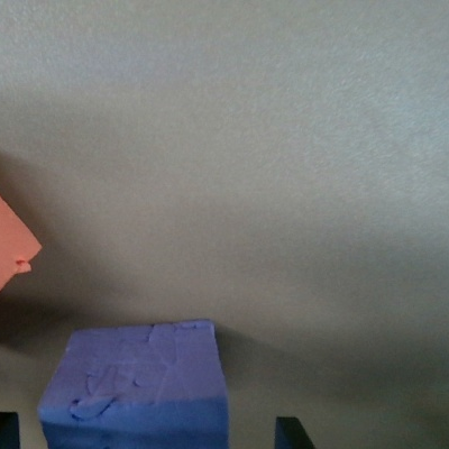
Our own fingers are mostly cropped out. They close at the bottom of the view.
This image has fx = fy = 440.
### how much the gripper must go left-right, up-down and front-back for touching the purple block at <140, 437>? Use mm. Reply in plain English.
For the jaws to reach the purple block at <140, 437>, they need to travel 1 mm to the left, 12 mm up and 23 mm back.

